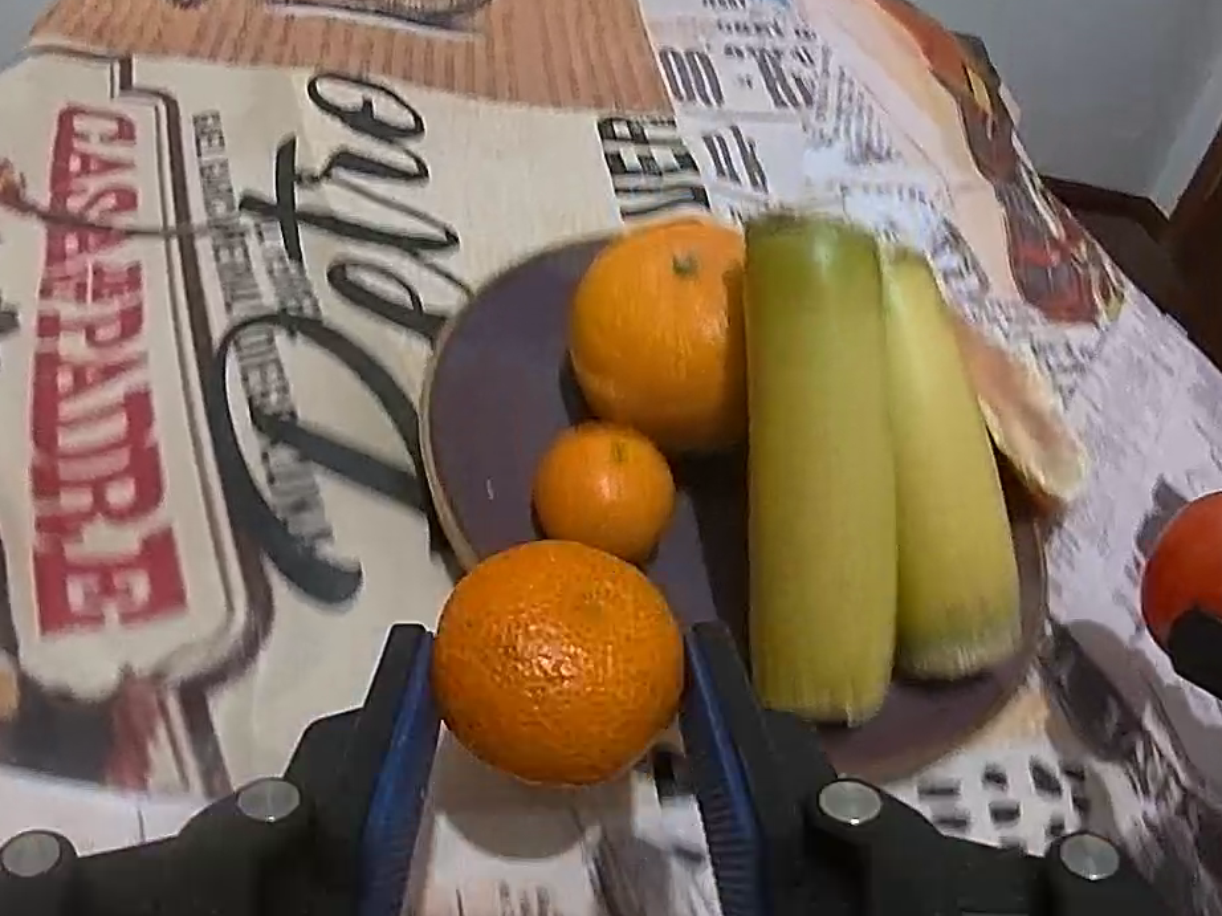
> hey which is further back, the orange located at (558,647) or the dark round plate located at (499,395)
The dark round plate.
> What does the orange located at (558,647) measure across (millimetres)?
My estimate is 36 mm.
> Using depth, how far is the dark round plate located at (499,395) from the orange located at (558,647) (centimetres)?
Estimated: 12.0 cm.
